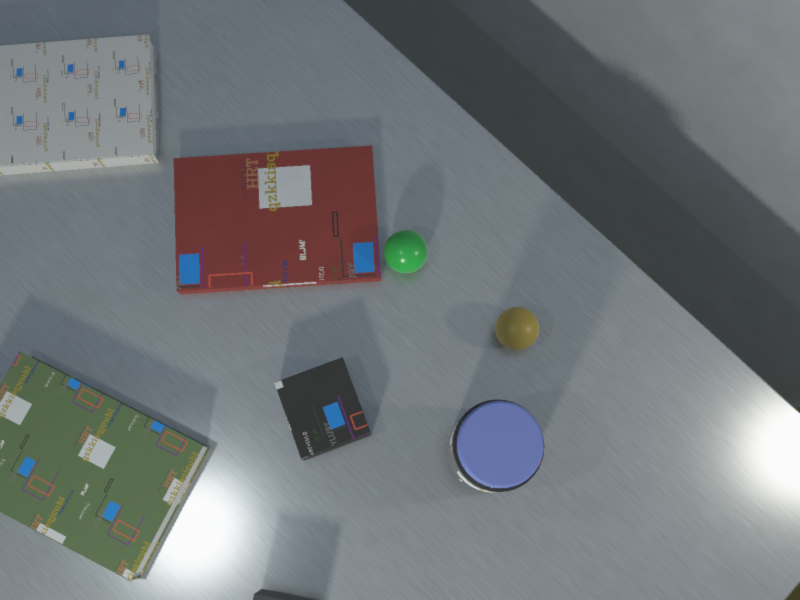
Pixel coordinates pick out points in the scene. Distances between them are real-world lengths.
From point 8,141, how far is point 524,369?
0.573 metres

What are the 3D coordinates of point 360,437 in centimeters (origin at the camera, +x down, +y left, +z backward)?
(13.2, 3.8, -91.5)

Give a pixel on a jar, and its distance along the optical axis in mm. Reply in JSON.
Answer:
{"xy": [496, 447], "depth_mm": 823}

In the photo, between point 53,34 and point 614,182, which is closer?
point 53,34

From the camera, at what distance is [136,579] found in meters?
0.897

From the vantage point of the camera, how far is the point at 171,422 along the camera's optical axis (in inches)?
37.07

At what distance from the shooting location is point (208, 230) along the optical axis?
96.5 cm

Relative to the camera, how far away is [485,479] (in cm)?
81.7

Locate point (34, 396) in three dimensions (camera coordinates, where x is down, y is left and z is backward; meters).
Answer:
(0.092, 0.349, -0.913)

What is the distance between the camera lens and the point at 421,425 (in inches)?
37.06

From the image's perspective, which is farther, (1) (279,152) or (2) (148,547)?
(1) (279,152)

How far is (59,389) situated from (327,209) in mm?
313

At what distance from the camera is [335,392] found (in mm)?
913

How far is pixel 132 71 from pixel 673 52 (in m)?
0.561

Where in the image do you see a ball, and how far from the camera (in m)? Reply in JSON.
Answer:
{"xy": [517, 328], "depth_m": 0.919}

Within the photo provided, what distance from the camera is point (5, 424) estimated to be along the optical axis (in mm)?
907

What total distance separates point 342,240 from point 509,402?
25.1cm

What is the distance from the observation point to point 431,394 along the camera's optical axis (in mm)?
948

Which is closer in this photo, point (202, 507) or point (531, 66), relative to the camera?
point (202, 507)
